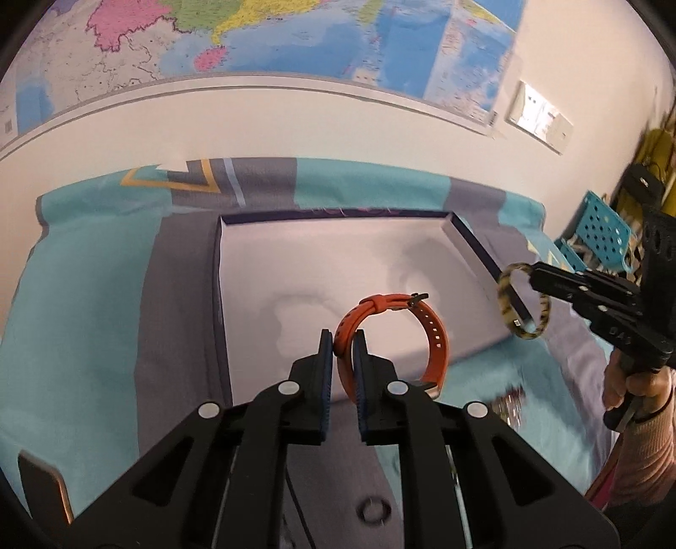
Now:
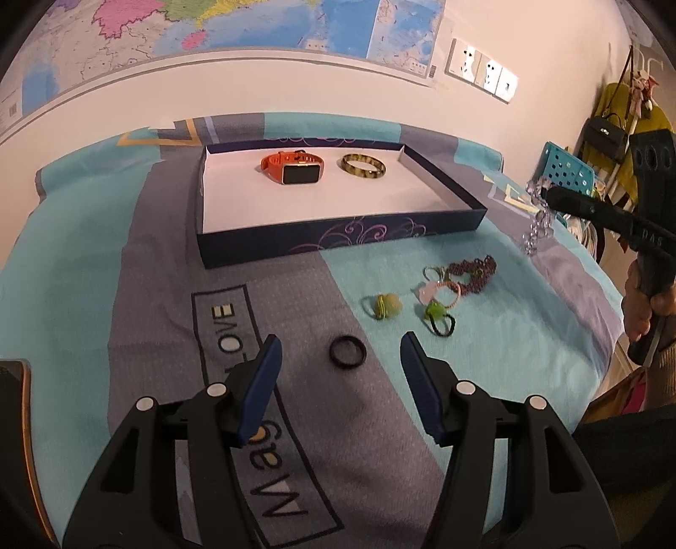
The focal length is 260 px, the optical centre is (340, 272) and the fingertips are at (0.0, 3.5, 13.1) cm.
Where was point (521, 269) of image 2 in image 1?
[550, 384]
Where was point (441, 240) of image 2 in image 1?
[480, 367]
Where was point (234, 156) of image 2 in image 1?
[258, 227]
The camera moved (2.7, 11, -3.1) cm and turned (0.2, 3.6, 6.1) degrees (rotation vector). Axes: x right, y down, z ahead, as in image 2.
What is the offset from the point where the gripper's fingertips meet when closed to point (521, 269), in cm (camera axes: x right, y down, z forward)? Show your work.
In image 1: (550, 384)
Lens distortion: too large to triangulate
Depth by eye ≈ 24.9 cm
Right of the camera ≈ 21.2 cm
Down from the camera ≈ -0.4 cm
Offset = (right, down, depth) − fingertips = (21.2, -0.4, 24.9) − (0.0, 3.5, 13.1) = (21.2, -3.9, 11.8) cm
Is that point where the fingertips would close? no
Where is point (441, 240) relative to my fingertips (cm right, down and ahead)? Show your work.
In image 1: (480, 367)
Lens distortion: too large to triangulate
Depth by eye ≈ 25.1 cm
Right of the camera ≈ 10.4 cm
Down from the camera ≈ -3.3 cm
Offset = (right, down, depth) − fingertips = (10.4, -3.3, 25.1) − (0.0, 3.5, 13.1) = (10.4, -6.8, 12.0) cm
Is that point where the fingertips would close? no
